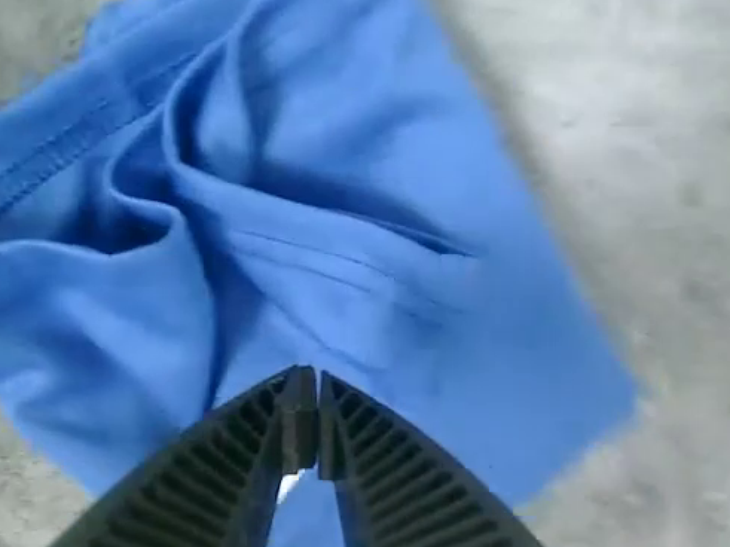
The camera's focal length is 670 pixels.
<question>How far away from the viewer does the surface at <412, 79> sit? Use m. Return JSON.</question>
<answer>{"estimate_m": 0.164}</answer>
<question>How far off is the blue shirt at <318, 205> from whoever took this picture? Use m. Return JSON.</question>
<answer>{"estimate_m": 0.165}</answer>
<question>How far does the surface at <78, 540> lie from the point of view of this shot? Use m. Return JSON.</question>
<answer>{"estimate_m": 0.083}</answer>
<question>the depth at the surface at <604, 254>? Use m. Return JSON.</question>
<answer>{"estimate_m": 0.192}</answer>
<question>Which is nearer to the camera, would you say: the surface at <644, 269> or the surface at <67, 358>? Return JSON.</question>
<answer>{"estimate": "surface at <67, 358>"}</answer>
<question>Give me the range from the camera to the surface at <598, 52>. Use m. Return JSON.</question>
<answer>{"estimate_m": 0.176}</answer>
<question>From where this photo was taken, how far away is the surface at <161, 153>? Use m. Return JSON.</question>
<answer>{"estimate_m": 0.159}</answer>
